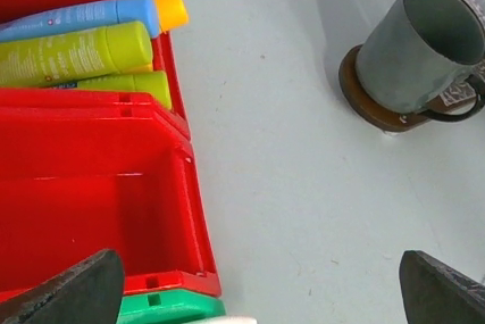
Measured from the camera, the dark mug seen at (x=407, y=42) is 16.0 in away.
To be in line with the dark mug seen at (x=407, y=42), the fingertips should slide 4.8 in right.
